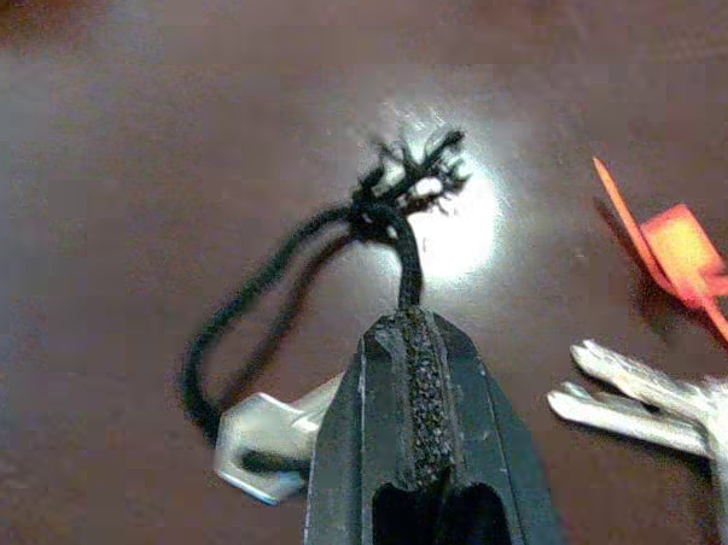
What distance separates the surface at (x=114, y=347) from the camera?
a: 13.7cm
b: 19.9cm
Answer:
a
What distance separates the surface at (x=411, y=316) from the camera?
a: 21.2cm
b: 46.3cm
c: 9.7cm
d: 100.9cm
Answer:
c
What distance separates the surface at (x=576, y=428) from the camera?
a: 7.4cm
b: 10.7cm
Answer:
b
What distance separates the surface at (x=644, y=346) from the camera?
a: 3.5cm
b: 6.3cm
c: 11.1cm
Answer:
c
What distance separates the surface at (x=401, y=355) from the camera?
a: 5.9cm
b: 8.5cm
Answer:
b
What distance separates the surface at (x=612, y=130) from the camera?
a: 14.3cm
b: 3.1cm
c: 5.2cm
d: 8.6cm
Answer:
a
